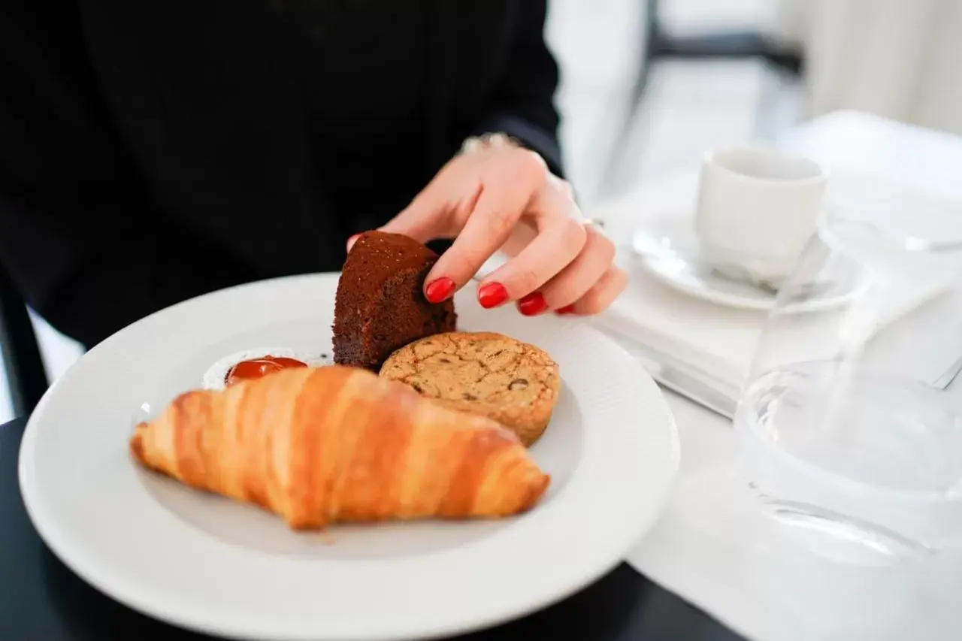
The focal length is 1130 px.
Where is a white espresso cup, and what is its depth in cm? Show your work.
Location: (757, 210)
Opposite edges: (734, 270), (779, 151)
Size in pixels = sqrt((779 - 734)^2 + (270 - 151)^2) = 127 px
Real size: about 6.4 cm
Depth = focal length * real size / size in pixels = 1130 * 6.4 / 127 = 56.9 cm
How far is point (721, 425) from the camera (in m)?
0.49
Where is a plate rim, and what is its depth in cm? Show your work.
Location: (215, 628)
Opposite edges: (22, 494), (662, 508)
Size in pixels = sqrt((662 - 22)^2 + (508 - 494)^2) = 640 px
Real size: about 21.1 cm
Depth = focal length * real size / size in pixels = 1130 * 21.1 / 640 = 37.3 cm
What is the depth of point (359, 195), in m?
0.77
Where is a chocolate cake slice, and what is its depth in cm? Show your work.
Location: (385, 300)
Opposite edges: (361, 367), (407, 237)
Size in pixels = sqrt((407 - 361)^2 + (367 - 237)^2) = 138 px
Real size: about 6.0 cm
Depth = focal length * real size / size in pixels = 1130 * 6.0 / 138 = 49.1 cm
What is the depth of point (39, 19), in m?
0.62
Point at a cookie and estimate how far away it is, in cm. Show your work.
Location: (482, 378)
Opposite edges: (394, 353), (557, 400)
Size in pixels = sqrt((557 - 394)^2 + (400 - 353)^2) = 170 px
Real size: about 7.0 cm
Depth = focal length * real size / size in pixels = 1130 * 7.0 / 170 = 46.5 cm
